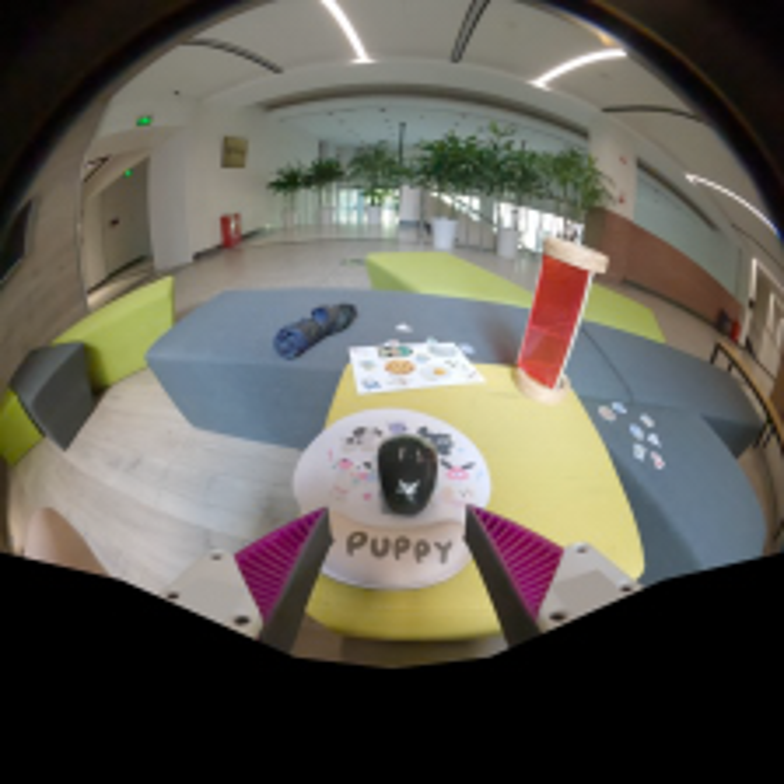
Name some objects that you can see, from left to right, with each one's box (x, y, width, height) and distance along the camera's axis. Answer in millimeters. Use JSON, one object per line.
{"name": "red fire extinguisher box", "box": [220, 214, 22, 34], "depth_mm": 4024}
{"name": "green potted plant", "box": [266, 164, 42, 64], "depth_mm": 4890}
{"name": "dark blue rolled fabric", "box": [273, 318, 53, 42], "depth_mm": 605}
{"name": "green potted plant", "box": [308, 158, 38, 66], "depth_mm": 4843}
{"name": "green potted plant", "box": [346, 144, 56, 80], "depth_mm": 4808}
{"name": "green upholstered bench", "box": [368, 252, 297, 91], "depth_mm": 1181}
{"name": "black computer mouse", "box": [378, 434, 60, 80], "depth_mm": 294}
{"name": "green potted plant", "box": [410, 133, 76, 115], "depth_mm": 2925}
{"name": "red transparent cylinder", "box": [518, 242, 80, 146], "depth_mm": 352}
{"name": "green potted plant", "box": [542, 147, 70, 91], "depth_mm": 2836}

